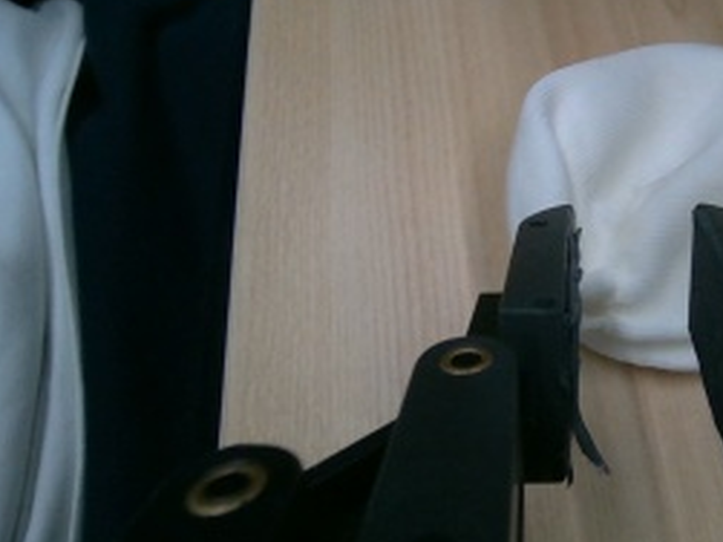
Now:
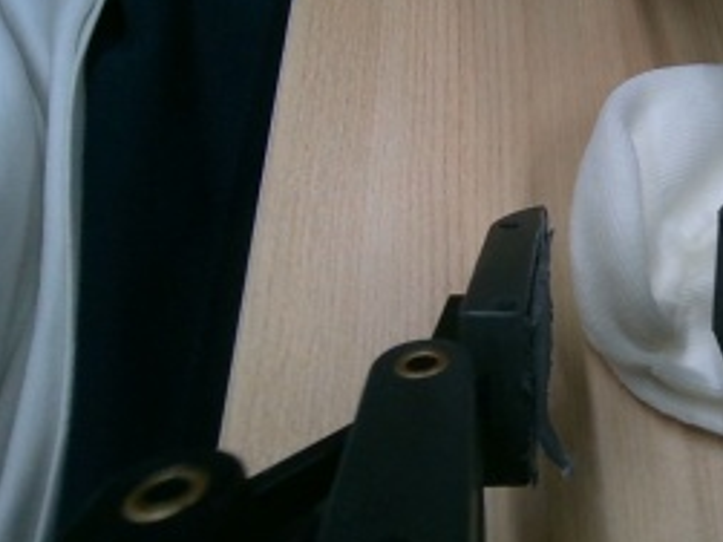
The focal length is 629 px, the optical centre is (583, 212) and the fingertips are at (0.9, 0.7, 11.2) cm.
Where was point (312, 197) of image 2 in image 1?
[282, 212]
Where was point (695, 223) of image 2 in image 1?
[623, 198]
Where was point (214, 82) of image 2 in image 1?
[186, 130]
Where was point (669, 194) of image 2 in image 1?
[594, 178]
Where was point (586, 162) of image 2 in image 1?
[515, 156]
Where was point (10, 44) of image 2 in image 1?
[10, 122]
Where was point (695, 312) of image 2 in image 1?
[635, 277]
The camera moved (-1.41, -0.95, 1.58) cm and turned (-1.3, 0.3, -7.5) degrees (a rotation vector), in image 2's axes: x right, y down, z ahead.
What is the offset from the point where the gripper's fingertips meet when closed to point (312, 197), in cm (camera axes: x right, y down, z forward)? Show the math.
Match in image 1: (282, 212)
Lens distortion: small
Corrected for the turn = (282, 212) rotated by (1.3, -0.3, 7.5) degrees = (281, 158)
Shift in y = 158 - 197 = -39 px
Pixels from centre = 158 - 212 = -54 px
Depth = (focal length * move down - pixels from centre * move ahead) / shift = (629 * (-0.95) - (-54) * 1.58) / (-39) = (-597.55 - (-85.32)) / (-39) = -512.23 / (-39) = 13.1 cm
Right of the camera = (x - centre x) * depth / focal length = (312 - 583) * 13.1 / 629 = -5.6 cm
Down from the camera = (y - centre y) * depth / focal length = (197 - 212) * 13.1 / 629 = -0.3 cm
From the fingertips = (right, down, depth) - fingertips = (-5.6, -0.3, 13.1) - (0.9, 0.7, 11.2) = (-6.5, -1.0, 1.9) cm
Would closing now pinch that exact spot? no
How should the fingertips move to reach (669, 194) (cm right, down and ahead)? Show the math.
Match in image 1: (594, 178)
Lens distortion: small
Corrected for the turn = (594, 178) rotated by (1.3, -0.3, 7.5) degrees = (596, 165)
Shift in x = 596 - 669 = -73 px
Pixels from centre = 596 - 583 = 13 px
Depth = (focal length * move right - pixels from centre * move ahead) / shift = (629 * (-1.41) - 13 * 1.58) / (-73) = (-886.89 - 20.54) / (-73) = -907.43 / (-73) = 12.4 cm
Right of the camera = (x - centre x) * depth / focal length = (669 - 583) * 12.4 / 629 = 1.7 cm
Down from the camera = (y - centre y) * depth / focal length = (194 - 212) * 12.4 / 629 = -0.4 cm
From the fingertips = (right, down, depth) - fingertips = (1.7, -0.4, 12.4) - (0.9, 0.7, 11.2) = (0.8, -1.1, 1.2) cm
Would closing now pinch that exact spot? maybe
